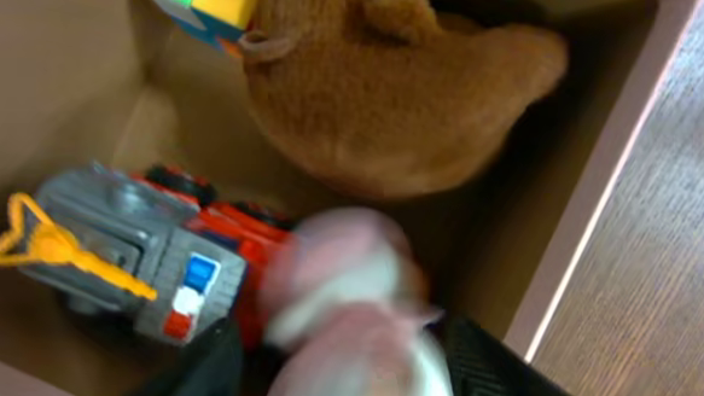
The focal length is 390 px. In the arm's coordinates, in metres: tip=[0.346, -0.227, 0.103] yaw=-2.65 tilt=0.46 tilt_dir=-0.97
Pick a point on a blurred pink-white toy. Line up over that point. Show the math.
Blurred pink-white toy: pixel (345, 287)
Spot straight below the gripper: (351, 293)
Error right in the picture ≈ -0.002 m
Error up in the picture ≈ 0.002 m
Picture right, in the arm's axes = (cos(yaw), sin(yaw)) = (cos(-2.65), sin(-2.65)) = (-0.882, -0.472)
Picture up, in the arm's axes = (-sin(yaw), cos(yaw)) = (0.472, -0.882)
Move = error right × picture right + error up × picture up = -0.002 × (-0.882, -0.472) + 0.002 × (0.472, -0.882) = (0.003, -0.001) m
Goal = tip + move = (0.346, -0.227) + (0.003, -0.001) = (0.349, -0.228) m
Distance to move = √(0.003² + (-0.001)²) = 0.003 m
Already lined up (within 0.02 m)? 0.003 < 0.02, so yes
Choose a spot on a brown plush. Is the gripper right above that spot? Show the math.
Brown plush: pixel (380, 89)
Spot straight below the gripper: (351, 293)
Error right in the picture ≈ 0.009 m
Error up in the picture ≈ 0.072 m
Picture right, in the arm's axes = (cos(yaw), sin(yaw)) = (cos(-2.65), sin(-2.65)) = (-0.882, -0.472)
Picture up, in the arm's axes = (-sin(yaw), cos(yaw)) = (0.472, -0.882)
Move = error right × picture right + error up × picture up = 0.009 × (-0.882, -0.472) + 0.072 × (0.472, -0.882) = (0.026, -0.068) m
Goal = tip + move = (0.346, -0.227) + (0.026, -0.068) = (0.372, -0.295) m
Distance to move = √(0.026² + (-0.068)²) = 0.073 m
Lined up (within 0.02 m)? 0.073 ≥ 0.02, so no
